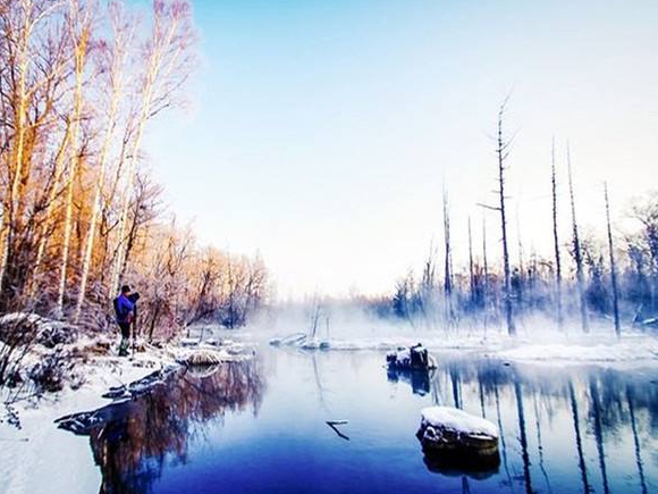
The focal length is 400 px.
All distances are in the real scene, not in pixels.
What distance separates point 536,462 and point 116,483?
5522mm

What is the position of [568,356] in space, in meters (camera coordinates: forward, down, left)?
(17.64, 4.83, -10.67)

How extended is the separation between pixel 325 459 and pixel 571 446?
3.85 m

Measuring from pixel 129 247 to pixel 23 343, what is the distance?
38.7 feet

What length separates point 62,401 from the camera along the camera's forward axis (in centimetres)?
679

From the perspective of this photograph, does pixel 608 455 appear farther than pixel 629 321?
No

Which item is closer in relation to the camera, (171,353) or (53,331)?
(53,331)

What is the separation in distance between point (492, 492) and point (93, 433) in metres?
5.91

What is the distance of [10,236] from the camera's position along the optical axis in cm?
915

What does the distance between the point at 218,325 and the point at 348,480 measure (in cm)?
4921

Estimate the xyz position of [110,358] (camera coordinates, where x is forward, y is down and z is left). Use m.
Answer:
(11.02, 3.05, 5.99)

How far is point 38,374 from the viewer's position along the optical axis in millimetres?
6553

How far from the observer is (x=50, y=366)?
679cm

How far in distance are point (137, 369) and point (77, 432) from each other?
5.70 meters

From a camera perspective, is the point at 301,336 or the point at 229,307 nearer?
the point at 301,336

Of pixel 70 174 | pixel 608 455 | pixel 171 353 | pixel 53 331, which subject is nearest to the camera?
pixel 608 455

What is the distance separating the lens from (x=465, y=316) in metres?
42.8

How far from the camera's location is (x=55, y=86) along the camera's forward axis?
12698 millimetres

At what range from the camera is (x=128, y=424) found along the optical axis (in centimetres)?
729

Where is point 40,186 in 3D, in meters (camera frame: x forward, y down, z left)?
(13.28, -2.02, 9.64)

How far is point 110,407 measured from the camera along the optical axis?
8.19 metres

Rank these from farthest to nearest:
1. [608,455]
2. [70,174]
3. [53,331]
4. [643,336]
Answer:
1. [643,336]
2. [70,174]
3. [53,331]
4. [608,455]

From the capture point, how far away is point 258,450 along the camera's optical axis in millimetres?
6373
